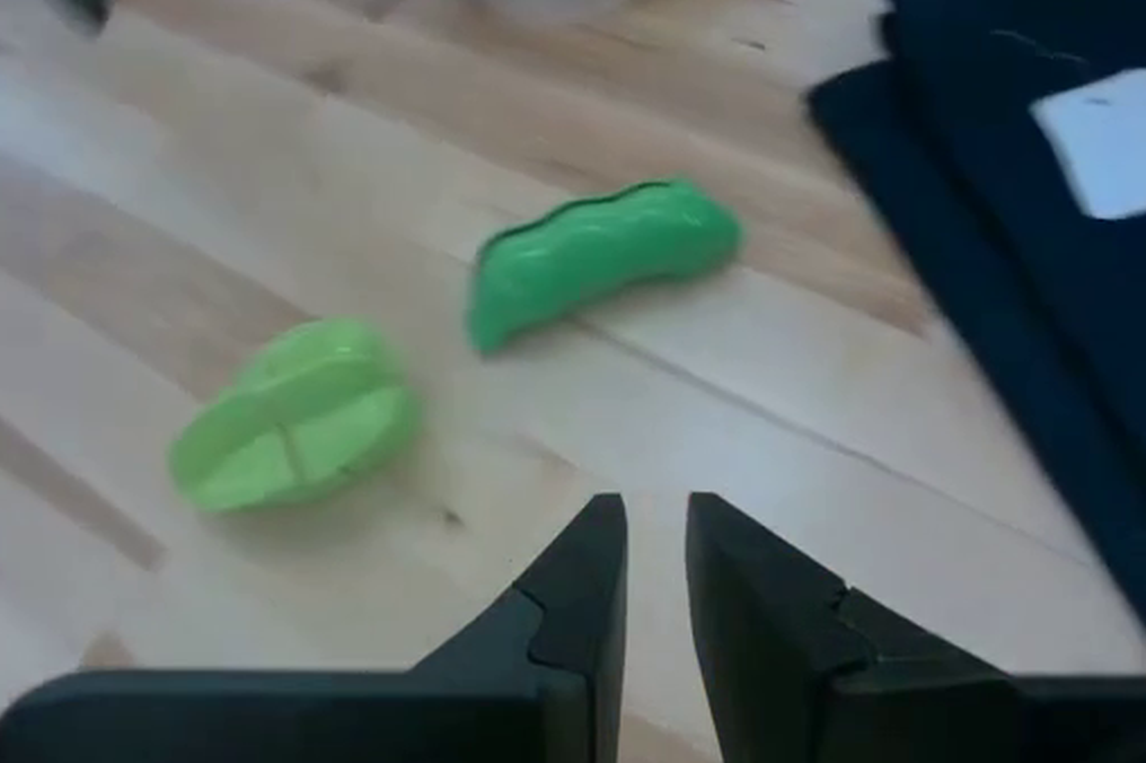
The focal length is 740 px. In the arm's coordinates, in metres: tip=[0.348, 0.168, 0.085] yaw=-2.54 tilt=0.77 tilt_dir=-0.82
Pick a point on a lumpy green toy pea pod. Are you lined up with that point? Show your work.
Lumpy green toy pea pod: at (657, 231)
Spot straight below the gripper: (678, 608)
Gap right in the image ≈ -0.001 m
Gap up in the image ≈ 0.111 m
Image right, in the arm's axes = (cos(yaw), sin(yaw)) = (cos(-2.54), sin(-2.54)) = (-0.824, -0.566)
Image up, in the arm's axes = (-sin(yaw), cos(yaw)) = (0.566, -0.824)
Move = gap right * image right + gap up * image up = -0.001 * (-0.824, -0.566) + 0.111 * (0.566, -0.824) = (0.064, -0.091) m
Target = tip + move = (0.348, 0.168) + (0.064, -0.091) = (0.412, 0.077) m
Distance to move = sqrt(0.064^2 + (-0.091)^2) = 0.111 m
Lined up (within 0.02 m)? 0.111 >= 0.02, so no
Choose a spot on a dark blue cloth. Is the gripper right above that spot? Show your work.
Dark blue cloth: at (1129, 319)
Spot straight below the gripper: (678, 608)
Gap right in the image ≈ 0.133 m
Gap up in the image ≈ 0.079 m
Image right, in the arm's axes = (cos(yaw), sin(yaw)) = (cos(-2.54), sin(-2.54)) = (-0.824, -0.566)
Image up, in the arm's axes = (-sin(yaw), cos(yaw)) = (0.566, -0.824)
Move = gap right * image right + gap up * image up = 0.133 * (-0.824, -0.566) + 0.079 * (0.566, -0.824) = (-0.065, -0.140) m
Target = tip + move = (0.348, 0.168) + (-0.065, -0.140) = (0.283, 0.028) m
Distance to move = sqrt((-0.065)^2 + (-0.140)^2) = 0.154 m
Lined up (within 0.02 m)? 0.154 >= 0.02, so no
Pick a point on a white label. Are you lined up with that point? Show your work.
White label: at (1133, 161)
Spot straight below the gripper: (678, 608)
Gap right in the image ≈ 0.149 m
Gap up in the image ≈ 0.134 m
Image right, in the arm's axes = (cos(yaw), sin(yaw)) = (cos(-2.54), sin(-2.54)) = (-0.824, -0.566)
Image up, in the arm's axes = (-sin(yaw), cos(yaw)) = (0.566, -0.824)
Move = gap right * image right + gap up * image up = 0.149 * (-0.824, -0.566) + 0.134 * (0.566, -0.824) = (-0.047, -0.195) m
Target = tip + move = (0.348, 0.168) + (-0.047, -0.195) = (0.301, -0.027) m
Distance to move = sqrt((-0.047)^2 + (-0.195)^2) = 0.201 m
Lined up (within 0.02 m)? 0.201 >= 0.02, so no
